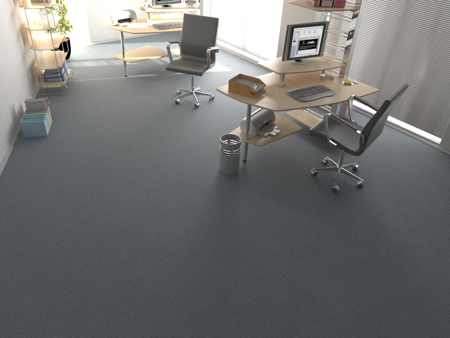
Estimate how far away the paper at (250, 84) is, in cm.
389.7
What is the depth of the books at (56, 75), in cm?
546.9
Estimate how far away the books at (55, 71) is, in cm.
543.6
